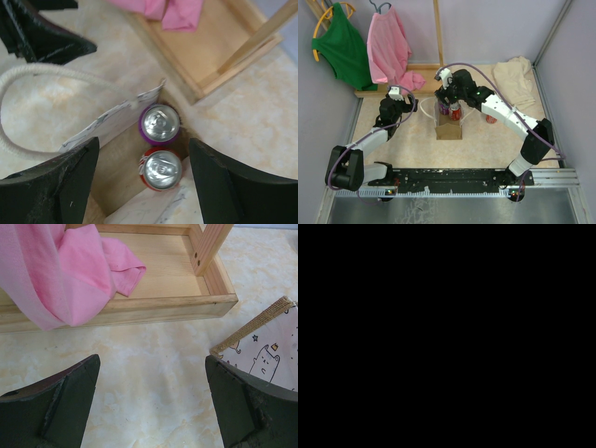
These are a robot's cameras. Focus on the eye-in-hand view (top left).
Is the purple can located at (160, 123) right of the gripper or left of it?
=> Right.
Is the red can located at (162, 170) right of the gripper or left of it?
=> Right.
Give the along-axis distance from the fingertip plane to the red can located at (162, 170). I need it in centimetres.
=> Approximately 2.3 cm.
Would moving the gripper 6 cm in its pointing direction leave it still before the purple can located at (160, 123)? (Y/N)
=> Y.
